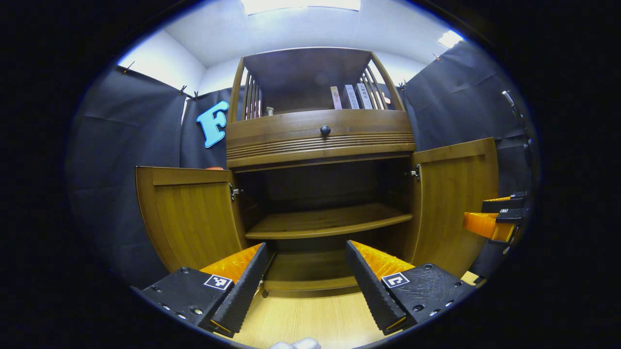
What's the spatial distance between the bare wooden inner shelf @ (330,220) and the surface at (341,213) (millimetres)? 87 millimetres
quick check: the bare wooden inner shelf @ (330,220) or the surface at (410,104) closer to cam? the bare wooden inner shelf @ (330,220)
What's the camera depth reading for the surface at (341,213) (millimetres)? 553 millimetres
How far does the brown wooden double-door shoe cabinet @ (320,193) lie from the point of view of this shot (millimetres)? 721 millimetres
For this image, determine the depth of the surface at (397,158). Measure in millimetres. 474 millimetres
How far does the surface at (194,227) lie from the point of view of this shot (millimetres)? 214 millimetres
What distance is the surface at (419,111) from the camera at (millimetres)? 873 millimetres
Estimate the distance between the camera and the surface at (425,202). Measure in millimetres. 337 millimetres
